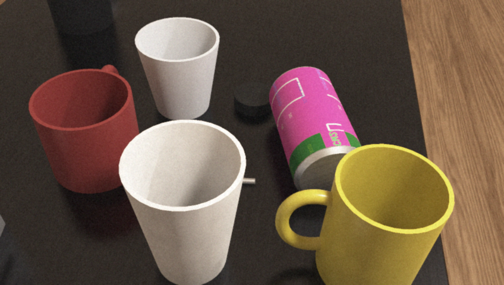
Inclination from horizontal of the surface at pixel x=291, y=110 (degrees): 46
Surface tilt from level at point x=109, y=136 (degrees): 90
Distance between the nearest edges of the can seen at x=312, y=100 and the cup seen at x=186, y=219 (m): 0.069
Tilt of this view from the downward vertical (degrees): 46
